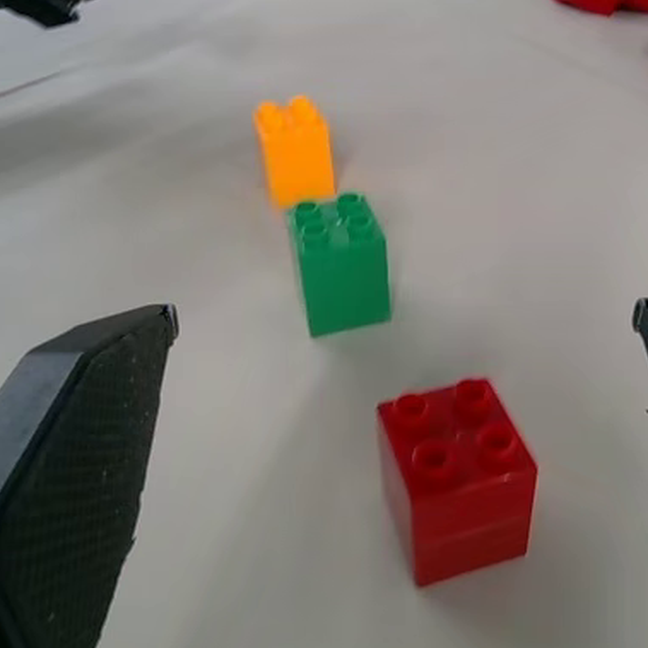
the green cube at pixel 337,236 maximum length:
47 mm
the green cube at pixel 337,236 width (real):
30 mm
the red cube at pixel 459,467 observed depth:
152 mm
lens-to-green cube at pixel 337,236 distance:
234 mm
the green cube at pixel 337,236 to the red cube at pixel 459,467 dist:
104 mm
